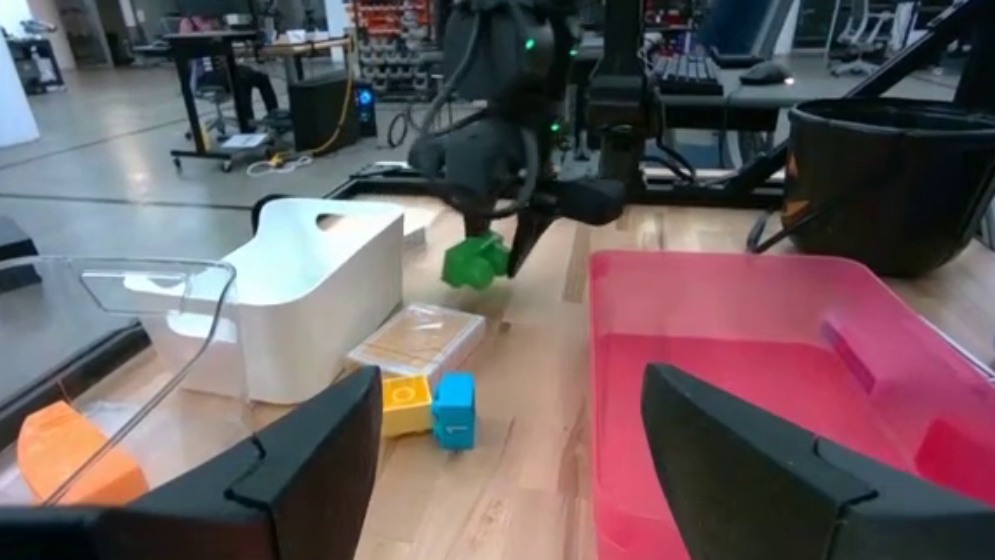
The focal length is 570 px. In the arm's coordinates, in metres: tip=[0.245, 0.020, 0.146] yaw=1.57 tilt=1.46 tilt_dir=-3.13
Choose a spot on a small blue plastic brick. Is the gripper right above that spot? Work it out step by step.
Small blue plastic brick: pixel (453, 404)
Going straight down, the gripper lands: below the picture
Gap right in the picture ≈ -0.024 m
Gap up in the picture ≈ 0.170 m
Picture right, in the arm's axes = (cos(yaw), sin(yaw)) = (cos(1.57), sin(1.57)) = (0.001, 1.000)
Picture up, in the arm's axes = (-sin(yaw), cos(yaw)) = (-1.000, 0.001)
Move = gap right × picture right + gap up × picture up = -0.024 × (0.001, 1.000) + 0.170 × (-1.000, 0.001) = (-0.170, -0.024) m
Target = tip + move = (0.245, 0.020) + (-0.170, -0.024) = (0.075, -0.004) m
Distance to move = √((-0.170)² + (-0.024)²) = 0.172 m
Lined up (within 0.02 m)? 0.172 ≥ 0.02, so no
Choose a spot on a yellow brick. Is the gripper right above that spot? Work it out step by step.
Yellow brick: pixel (407, 393)
Going straight down, the gripper lands: below the picture
Gap right in the picture ≈ -0.053 m
Gap up in the picture ≈ 0.194 m
Picture right, in the arm's axes = (cos(yaw), sin(yaw)) = (cos(1.57), sin(1.57)) = (0.001, 1.000)
Picture up, in the arm's axes = (-sin(yaw), cos(yaw)) = (-1.000, 0.001)
Move = gap right × picture right + gap up × picture up = -0.053 × (0.001, 1.000) + 0.194 × (-1.000, 0.001) = (-0.194, -0.053) m
Target = tip + move = (0.245, 0.020) + (-0.194, -0.053) = (0.051, -0.033) m
Distance to move = √((-0.194)² + (-0.053)²) = 0.201 m
Lined up (within 0.02 m)? 0.201 ≥ 0.02, so no
